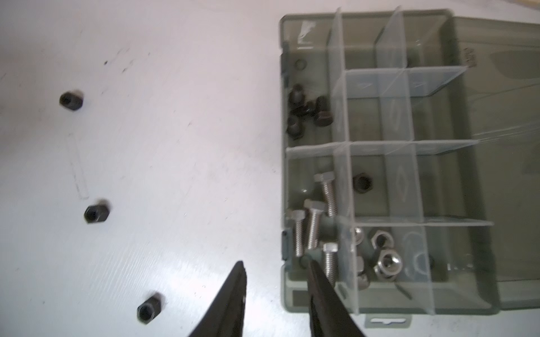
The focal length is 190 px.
After an up-down flip of the picture, where would the black nut at x=96, y=213 sit relative to the silver nut at x=381, y=239: left or right?
left
If the silver nut at x=381, y=239 were turned to face away from the black nut at x=96, y=213, which way would it face in the image, left or right?
right
In photo terms, if a rope tied to the dark nut at x=149, y=309 is pulled rightwards, does the dark nut at x=149, y=309 move toward the centre or away from the centre?
toward the centre
Would it be wrong to say the dark nut at x=149, y=309 is in the right half of the picture?
yes
